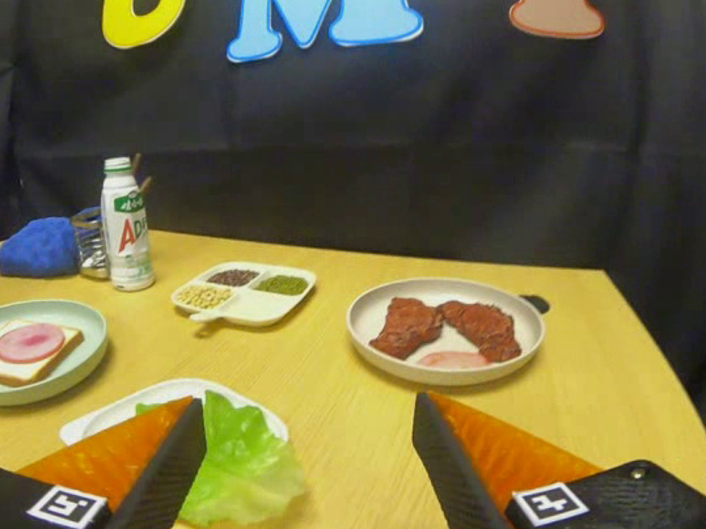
Operator: Depth of point (297,343) from the viewer in millimetres? Just the number.
Robot: 438
Operator: Depth of the blue cloth near (37,246) from the viewer in millimetres? Just the number.
Robot: 560
Operator: Depth of the tall bottle near (126,225) from the viewer in millimetres? Just the number.
Robot: 519
Operator: Depth of point (459,506) from the viewer in millimetres? Just the number.
Robot: 94
Operator: Depth of point (478,500) from the viewer in millimetres? Just the number.
Robot: 82
